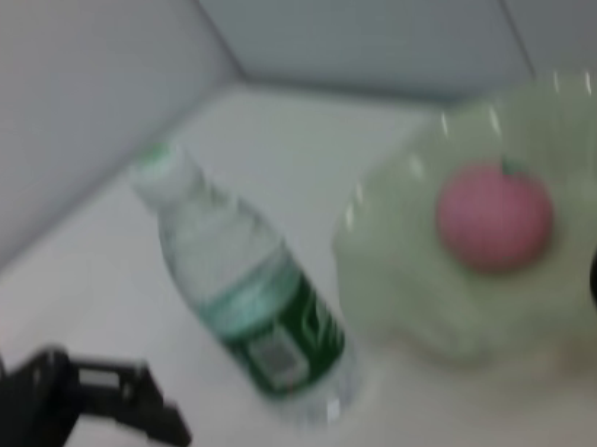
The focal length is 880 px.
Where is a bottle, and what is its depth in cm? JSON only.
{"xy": [251, 296], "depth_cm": 43.6}
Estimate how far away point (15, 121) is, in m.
0.835
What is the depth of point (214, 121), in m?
0.881
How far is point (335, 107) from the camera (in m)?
0.779
